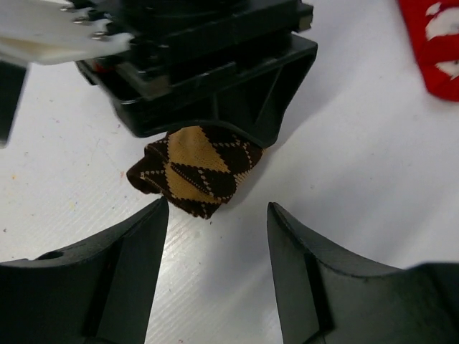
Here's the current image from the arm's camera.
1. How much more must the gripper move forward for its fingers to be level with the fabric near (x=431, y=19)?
155 mm
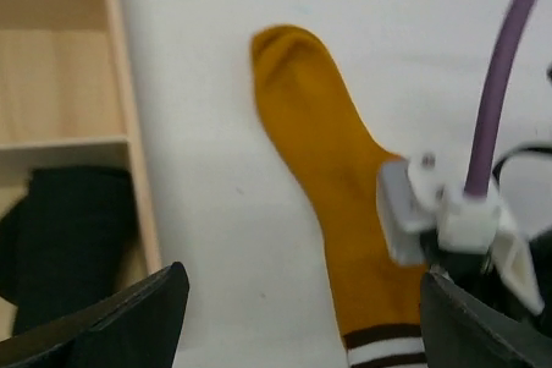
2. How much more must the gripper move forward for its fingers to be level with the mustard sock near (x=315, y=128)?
211 mm
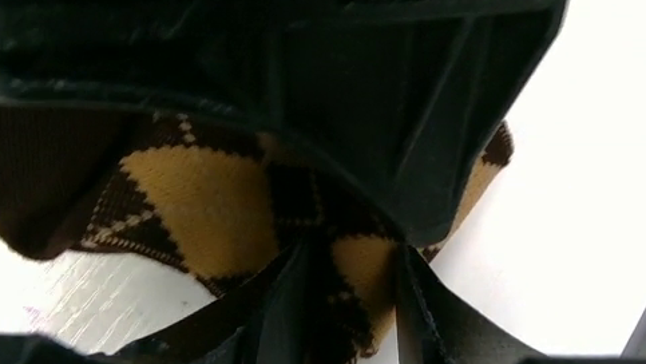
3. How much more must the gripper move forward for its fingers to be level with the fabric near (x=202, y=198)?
5 mm
